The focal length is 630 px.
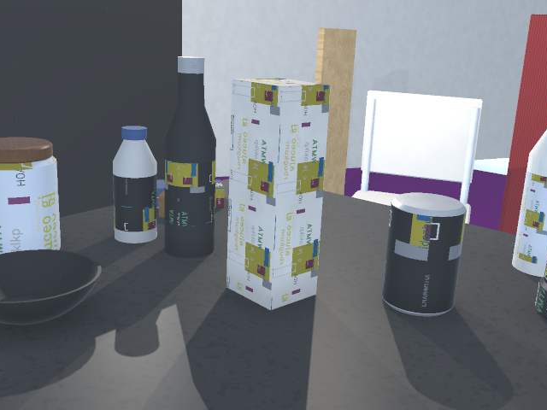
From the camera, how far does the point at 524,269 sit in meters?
0.747

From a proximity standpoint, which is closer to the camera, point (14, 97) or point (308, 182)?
point (308, 182)

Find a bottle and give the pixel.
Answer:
(190, 167)

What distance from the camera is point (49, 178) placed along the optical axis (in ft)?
2.298

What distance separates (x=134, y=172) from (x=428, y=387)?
1.433 ft

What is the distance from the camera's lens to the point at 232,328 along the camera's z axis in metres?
0.578

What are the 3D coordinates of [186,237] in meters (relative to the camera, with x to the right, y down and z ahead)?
(-0.102, 0.038, 0.739)

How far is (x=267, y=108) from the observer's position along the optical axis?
1.888 ft

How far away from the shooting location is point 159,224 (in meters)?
0.866

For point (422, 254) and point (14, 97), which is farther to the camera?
point (14, 97)

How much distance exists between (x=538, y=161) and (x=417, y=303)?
9.57 inches

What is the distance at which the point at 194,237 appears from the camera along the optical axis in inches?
29.14

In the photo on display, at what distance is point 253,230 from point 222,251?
0.164 meters

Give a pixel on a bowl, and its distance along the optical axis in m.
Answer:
[26,284], 0.630 m

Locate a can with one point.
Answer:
(423, 253)

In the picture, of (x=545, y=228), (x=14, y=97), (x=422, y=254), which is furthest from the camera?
(x=14, y=97)

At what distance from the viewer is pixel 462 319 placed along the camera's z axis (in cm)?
61.7

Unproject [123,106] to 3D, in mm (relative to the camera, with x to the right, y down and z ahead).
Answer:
(-277, -183, 1168)

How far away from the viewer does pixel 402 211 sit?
23.66 inches

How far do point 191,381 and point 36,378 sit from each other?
0.118 meters
